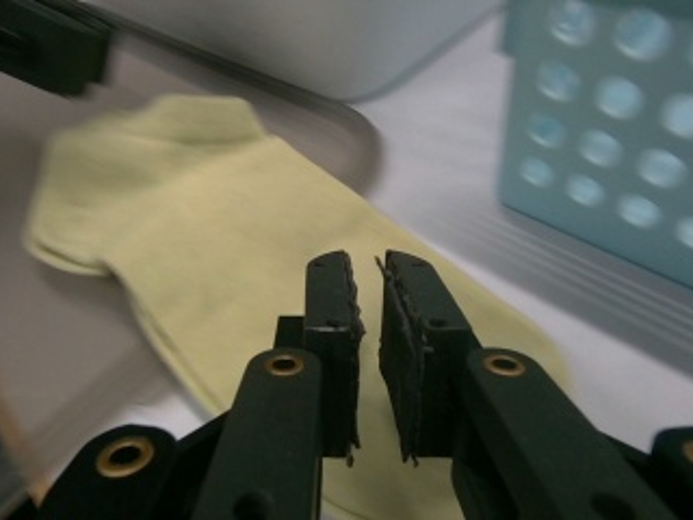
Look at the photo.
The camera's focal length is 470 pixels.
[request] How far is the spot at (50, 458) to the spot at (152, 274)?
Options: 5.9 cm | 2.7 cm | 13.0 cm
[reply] 5.9 cm
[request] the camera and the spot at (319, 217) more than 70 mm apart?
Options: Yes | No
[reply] Yes
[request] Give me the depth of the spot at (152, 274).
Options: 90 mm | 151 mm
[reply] 151 mm
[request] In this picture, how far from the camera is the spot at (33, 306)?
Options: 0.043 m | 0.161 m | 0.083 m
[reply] 0.161 m
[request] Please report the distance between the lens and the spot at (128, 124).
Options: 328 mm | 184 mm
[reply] 184 mm
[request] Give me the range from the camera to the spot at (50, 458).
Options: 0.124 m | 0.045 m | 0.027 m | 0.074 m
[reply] 0.124 m
